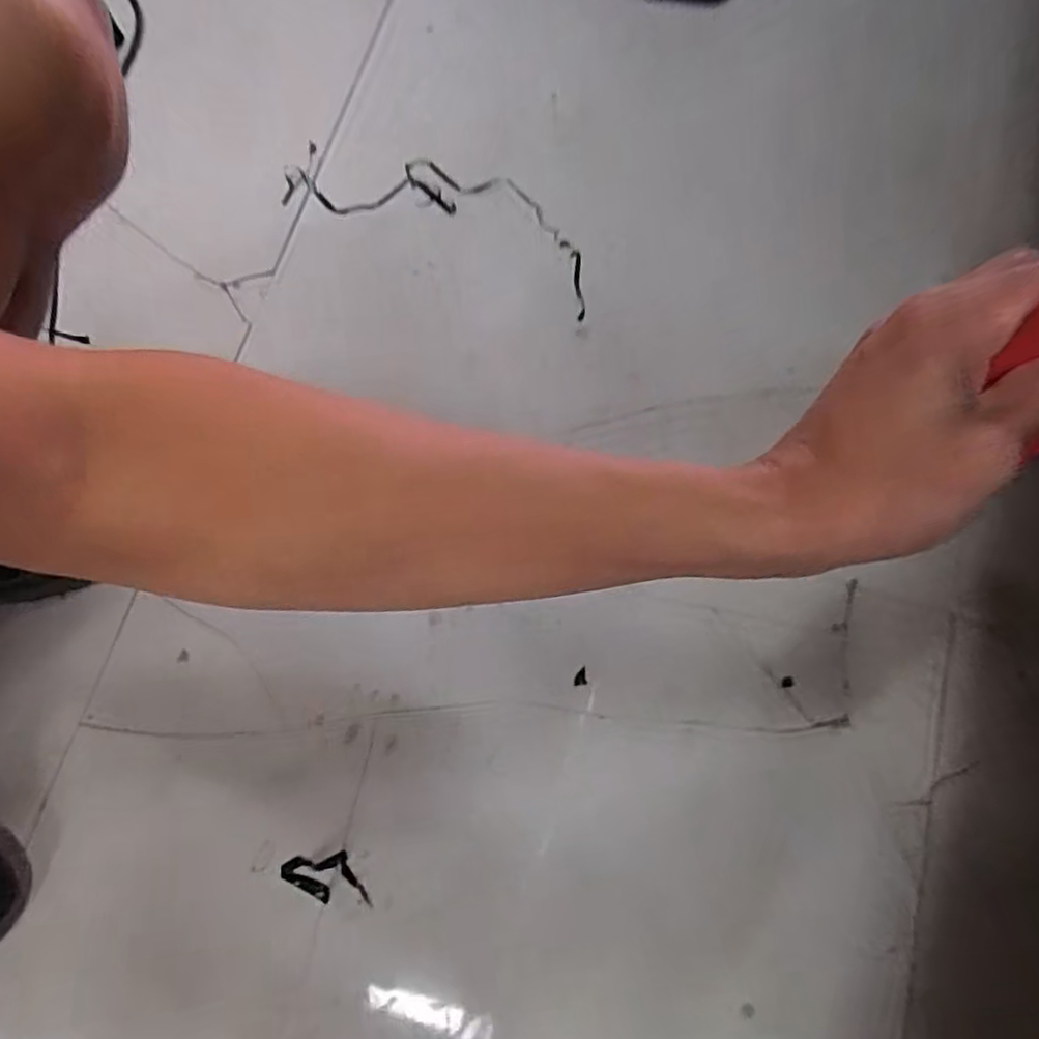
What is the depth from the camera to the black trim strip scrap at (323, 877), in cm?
49.2
